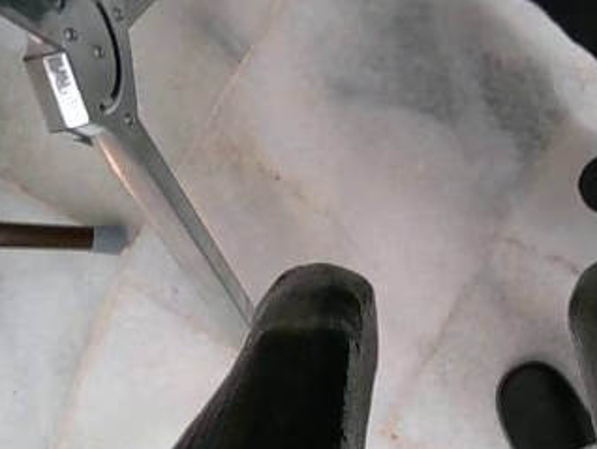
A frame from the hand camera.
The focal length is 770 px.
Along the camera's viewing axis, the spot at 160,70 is 70.5 cm out.
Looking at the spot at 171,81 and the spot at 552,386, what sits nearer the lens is the spot at 552,386.
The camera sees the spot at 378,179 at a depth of 65.6 cm.
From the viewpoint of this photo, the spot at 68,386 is 70.5 cm away.
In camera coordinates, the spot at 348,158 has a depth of 66.3 cm.
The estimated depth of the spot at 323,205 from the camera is 66.5 cm.
